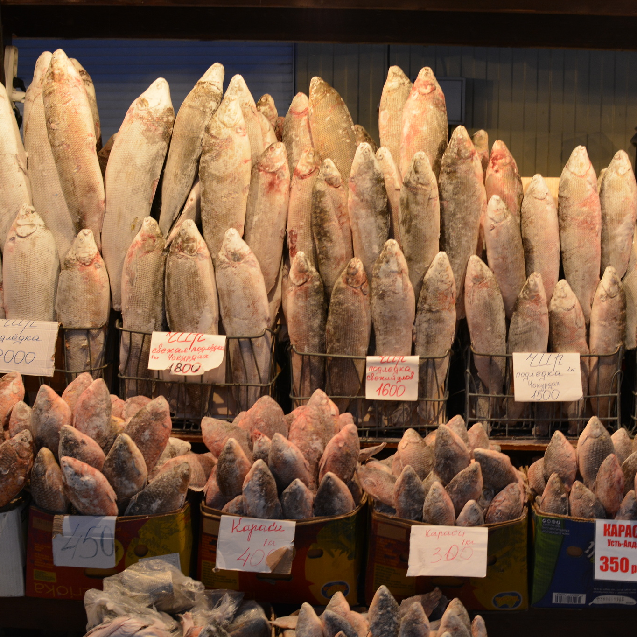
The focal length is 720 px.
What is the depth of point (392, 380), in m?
2.000
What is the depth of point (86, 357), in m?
2.119
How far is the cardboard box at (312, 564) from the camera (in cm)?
163.4
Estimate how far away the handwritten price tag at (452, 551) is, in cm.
155.4
